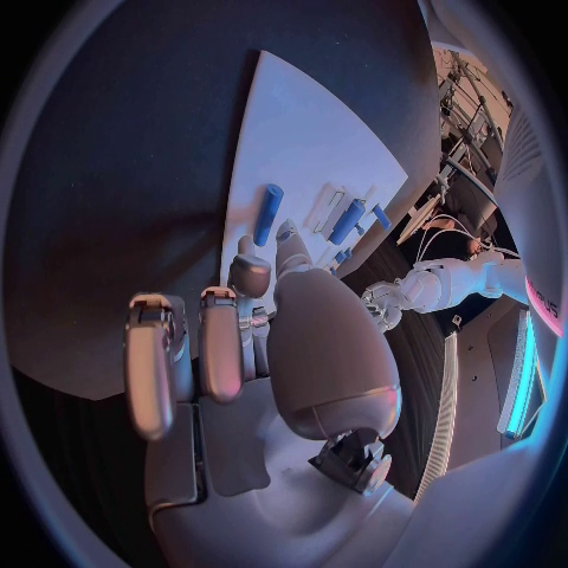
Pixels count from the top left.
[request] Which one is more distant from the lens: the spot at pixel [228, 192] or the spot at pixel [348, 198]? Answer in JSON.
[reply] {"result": "spot at pixel [348, 198]"}
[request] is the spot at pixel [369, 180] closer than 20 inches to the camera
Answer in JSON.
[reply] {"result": true}
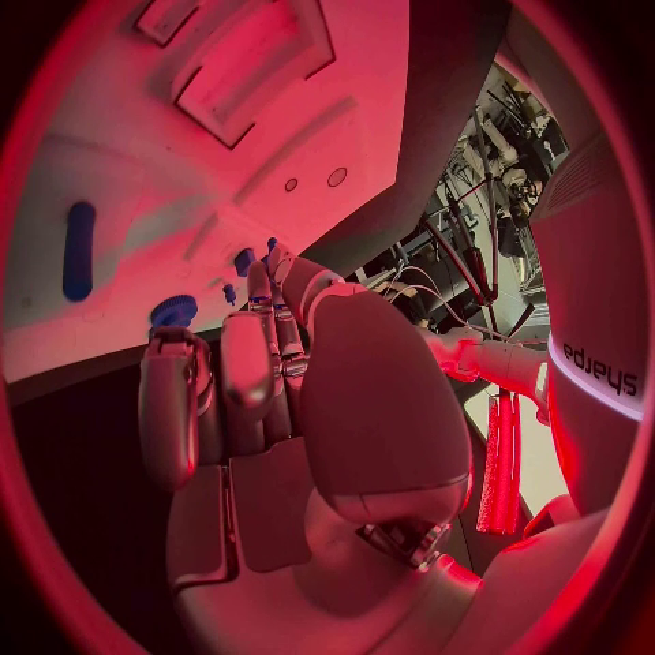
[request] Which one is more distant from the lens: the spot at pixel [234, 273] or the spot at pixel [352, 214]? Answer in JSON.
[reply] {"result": "spot at pixel [352, 214]"}
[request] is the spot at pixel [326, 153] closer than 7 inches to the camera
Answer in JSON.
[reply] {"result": true}
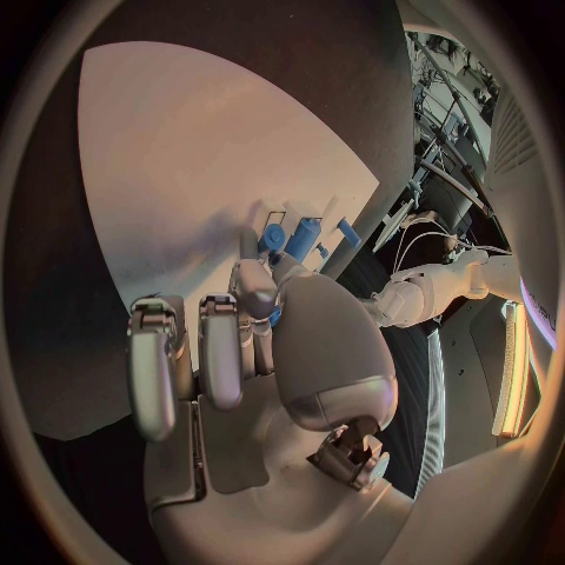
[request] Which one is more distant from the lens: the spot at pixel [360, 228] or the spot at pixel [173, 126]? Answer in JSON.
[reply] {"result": "spot at pixel [360, 228]"}
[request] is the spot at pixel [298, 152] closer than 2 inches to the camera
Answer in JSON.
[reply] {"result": false}
